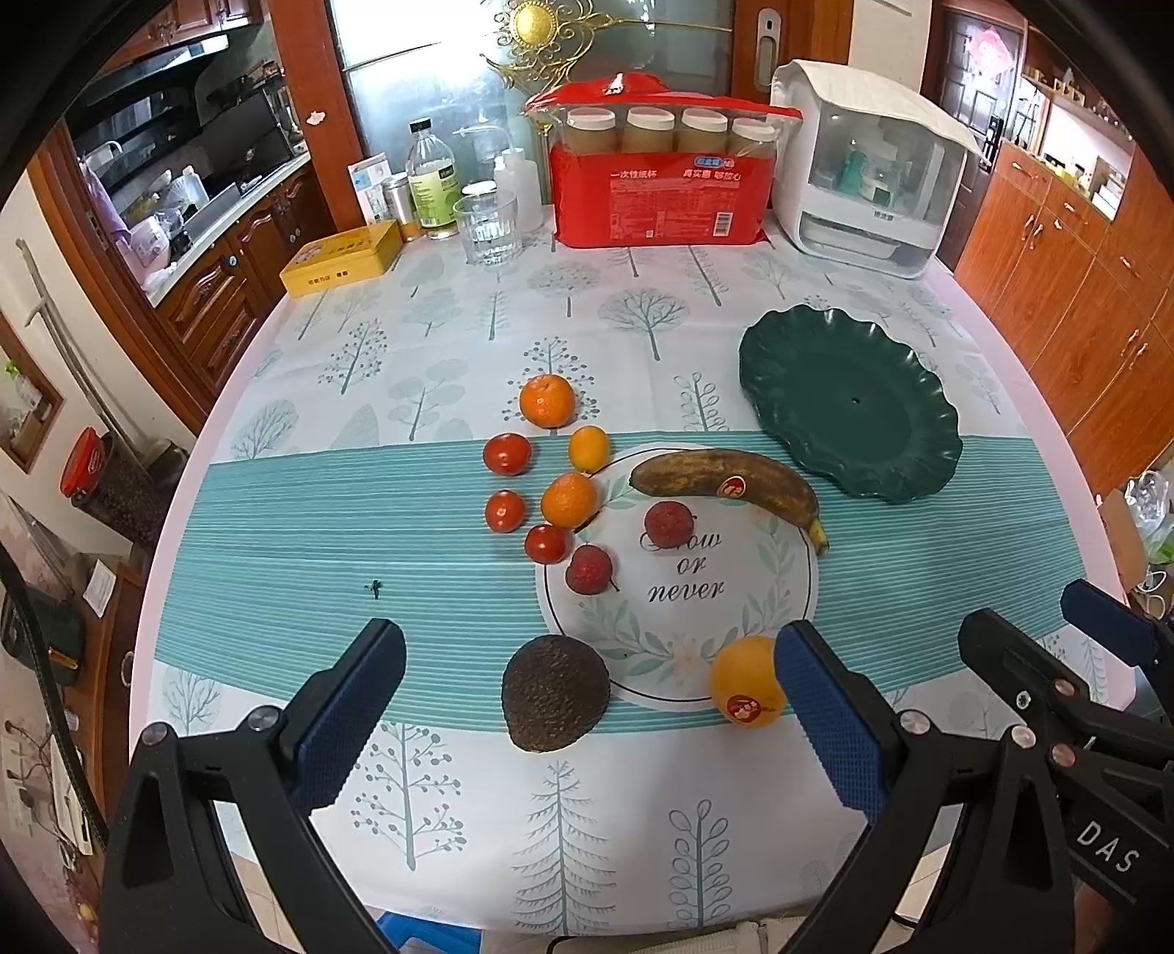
Question: If a line-scan sensor read this frame column by column starting from the right edge, which would it capture first, the small orange fruit located at (569, 501) or the banana?
Answer: the banana

Question: Splitting the picture with one vertical line so the banana and the small orange fruit located at (569, 501) land on different sides, which side gets the small orange fruit located at (569, 501): left or right?
Answer: left

